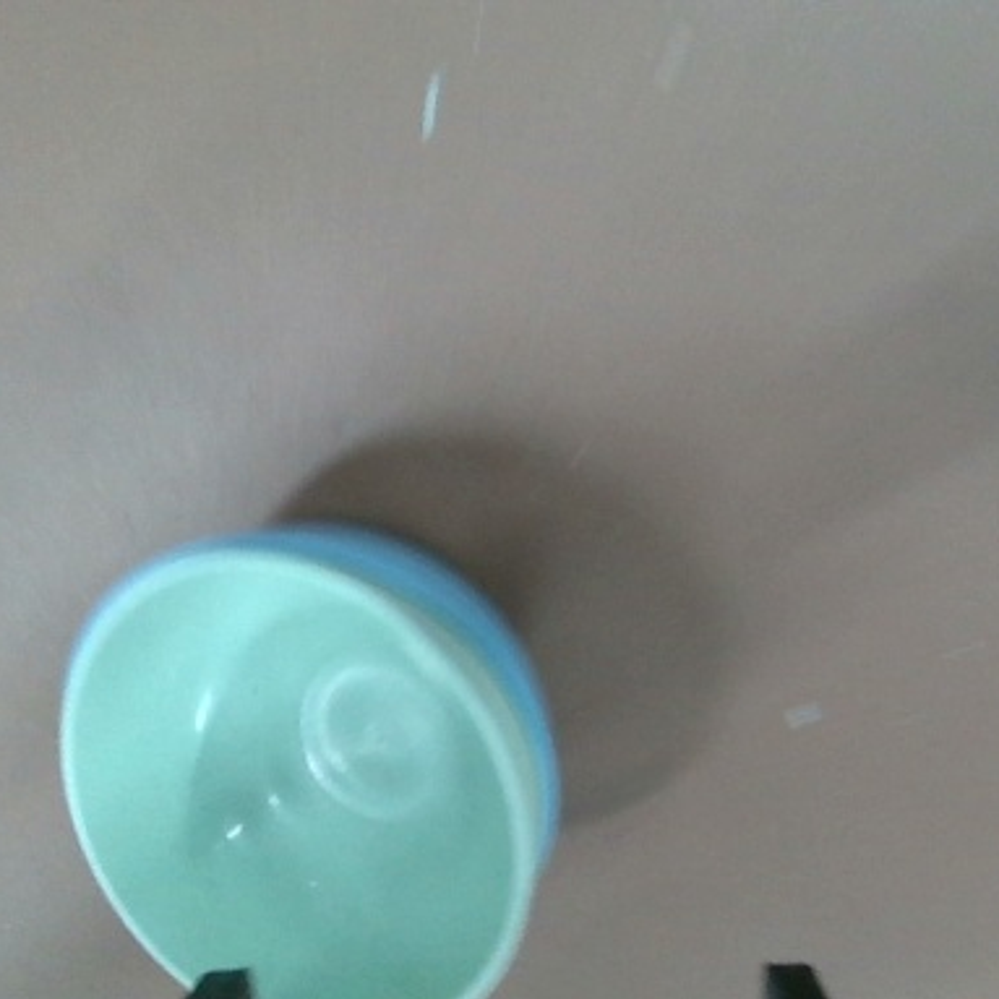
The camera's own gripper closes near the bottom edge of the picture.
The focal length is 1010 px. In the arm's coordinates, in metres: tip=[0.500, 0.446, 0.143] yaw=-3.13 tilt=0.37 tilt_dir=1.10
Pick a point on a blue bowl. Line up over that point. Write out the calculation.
Blue bowl: pixel (522, 702)
Spot straight below the gripper: (622, 625)
Gap right in the image ~ -0.020 m
Gap up in the image ~ -0.003 m
Image right, in the arm's axes = (cos(yaw), sin(yaw)) = (cos(-3.13), sin(-3.13)) = (-1.000, -0.012)
Image up, in the arm's axes = (-sin(yaw), cos(yaw)) = (0.012, -1.000)
Move = gap right * image right + gap up * image up = -0.020 * (-1.000, -0.012) + (-0.003) * (0.012, -1.000) = (0.020, 0.003) m
Target = tip + move = (0.500, 0.446) + (0.020, 0.003) = (0.520, 0.449) m
Distance to move = sqrt(0.020**2 + 0.003**2) = 0.02022 m
Lined up before the move (within 0.02 m)? 0.02022 >= 0.02, so no
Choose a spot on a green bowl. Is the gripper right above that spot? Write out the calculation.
Green bowl: pixel (298, 812)
Spot straight below the gripper: (622, 625)
Gap right in the image ~ -0.084 m
Gap up in the image ~ -0.041 m
Image right, in the arm's axes = (cos(yaw), sin(yaw)) = (cos(-3.13), sin(-3.13)) = (-1.000, -0.012)
Image up, in the arm's axes = (-sin(yaw), cos(yaw)) = (0.012, -1.000)
Move = gap right * image right + gap up * image up = -0.084 * (-1.000, -0.012) + (-0.041) * (0.012, -1.000) = (0.084, 0.042) m
Target = tip + move = (0.500, 0.446) + (0.084, 0.042) = (0.584, 0.488) m
Distance to move = sqrt(0.084**2 + 0.042**2) = 0.094 m
Lined up (within 0.02 m)? 0.094 >= 0.02, so no
